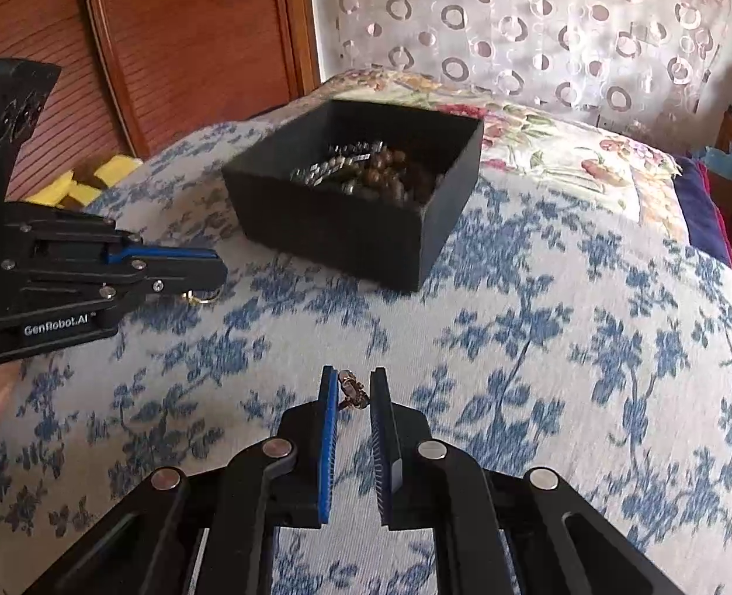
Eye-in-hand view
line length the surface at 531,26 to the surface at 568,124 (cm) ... 86.2
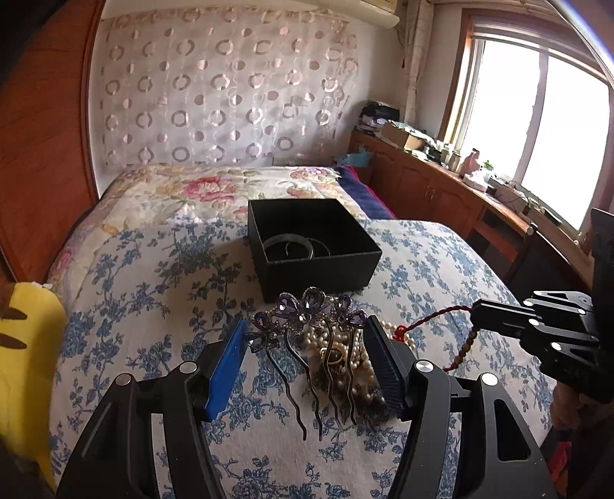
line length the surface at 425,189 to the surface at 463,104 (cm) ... 99.5
